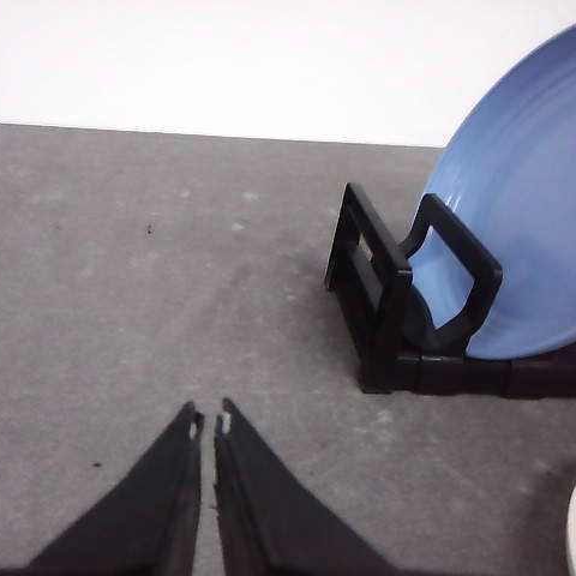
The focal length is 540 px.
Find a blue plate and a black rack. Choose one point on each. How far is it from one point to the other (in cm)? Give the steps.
Blue plate: at (503, 174), depth ≈ 36.7 cm
Black rack: at (407, 354), depth ≈ 30.7 cm
Offset in the image plane ≈ 14.2 cm
Depth offset = 36.7 − 30.7 = 6.0 cm
Straight-line distance = √(offset in the image plane² + depth offset²) = √(14.2² + 6.0²) = 15.4 cm
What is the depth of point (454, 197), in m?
0.391
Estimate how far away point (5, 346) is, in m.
0.326
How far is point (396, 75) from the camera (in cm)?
67.6
